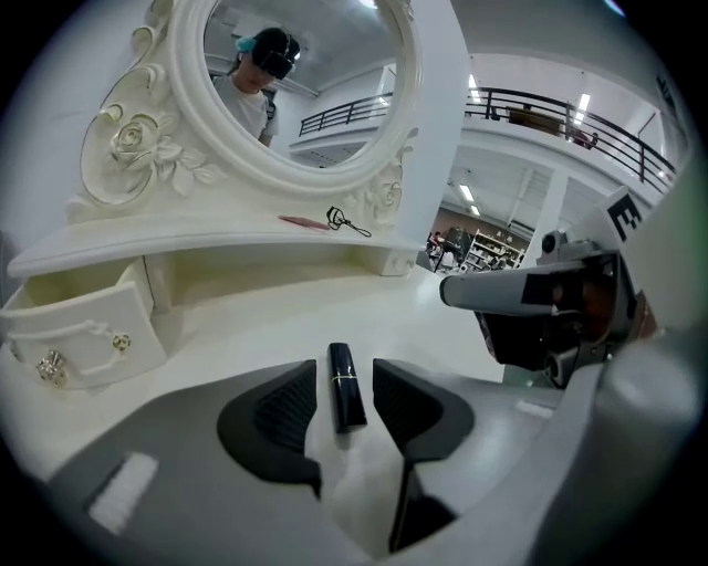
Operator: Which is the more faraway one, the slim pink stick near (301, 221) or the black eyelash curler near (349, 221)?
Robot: The black eyelash curler is deeper.
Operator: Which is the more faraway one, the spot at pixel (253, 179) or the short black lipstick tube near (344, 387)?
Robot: The spot at pixel (253, 179) is deeper.
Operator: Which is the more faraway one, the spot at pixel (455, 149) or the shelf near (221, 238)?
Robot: The spot at pixel (455, 149) is deeper.
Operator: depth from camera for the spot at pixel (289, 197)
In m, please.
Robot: I'd say 0.26 metres.
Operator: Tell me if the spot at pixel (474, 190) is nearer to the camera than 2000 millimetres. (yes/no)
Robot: no
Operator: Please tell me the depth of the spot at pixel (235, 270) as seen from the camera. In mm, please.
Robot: Its depth is about 239 millimetres.
